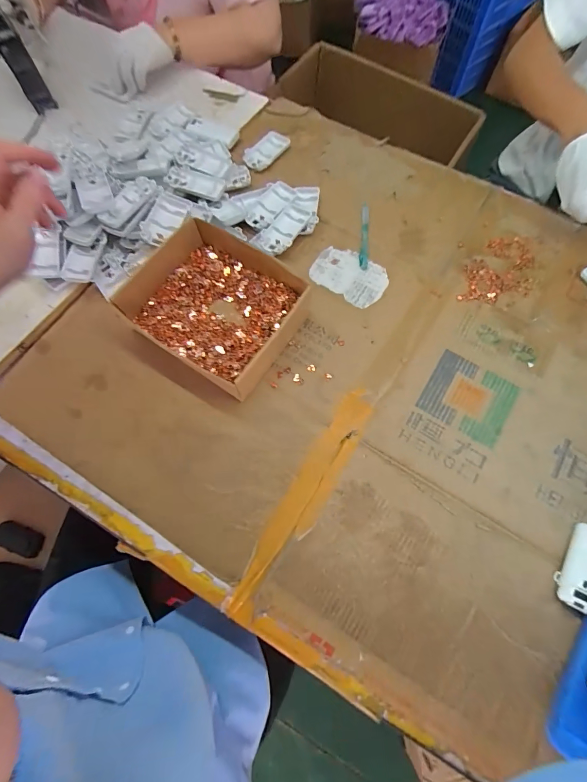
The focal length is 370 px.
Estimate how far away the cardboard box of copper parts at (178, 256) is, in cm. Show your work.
Edges: (148, 258), (282, 351)
Physical size across the line of sight ≈ 23.3 cm
Size in the image = √((282 − 148)² + (351 − 258)²) = 163 px
Depth = focal length × physical size ÷ size in the image = 370 × 23.3 ÷ 163 = 52.9 cm
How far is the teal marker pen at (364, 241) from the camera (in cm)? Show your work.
Edges: (364, 205), (363, 270)
Physical size across the line of sight ≈ 10.6 cm
Size in the image = √((364 − 363)² + (270 − 205)²) = 65 px
Depth = focal length × physical size ÷ size in the image = 370 × 10.6 ÷ 65 = 60.3 cm
